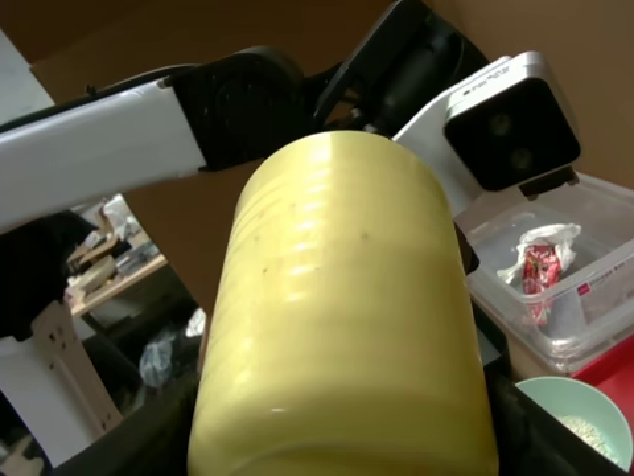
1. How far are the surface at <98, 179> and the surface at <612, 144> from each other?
approx 0.657 m
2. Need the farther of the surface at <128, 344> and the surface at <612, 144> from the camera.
The surface at <128, 344> is the more distant one.
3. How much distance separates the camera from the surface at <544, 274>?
The surface at <544, 274> sits about 0.538 m away.
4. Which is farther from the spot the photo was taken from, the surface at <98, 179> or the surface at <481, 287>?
Probably the surface at <481, 287>.
